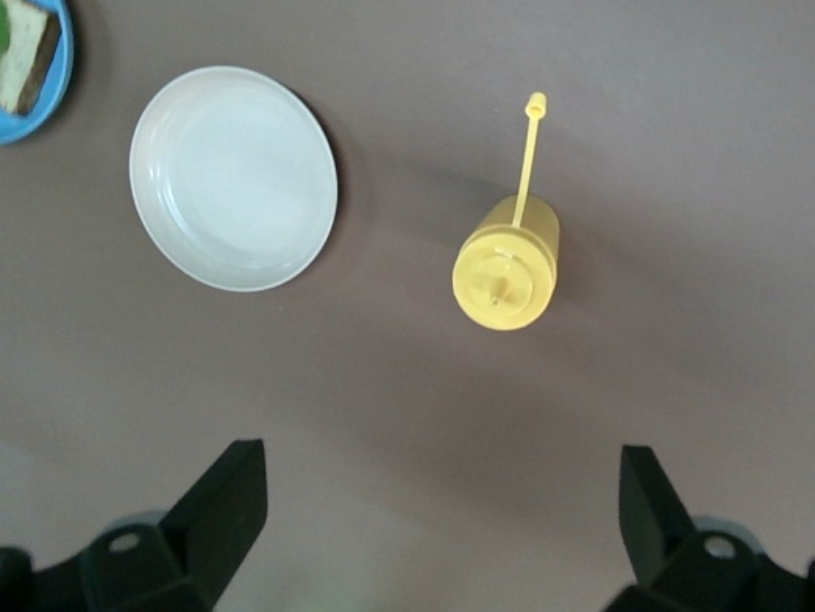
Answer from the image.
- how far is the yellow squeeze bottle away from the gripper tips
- 7.7 in
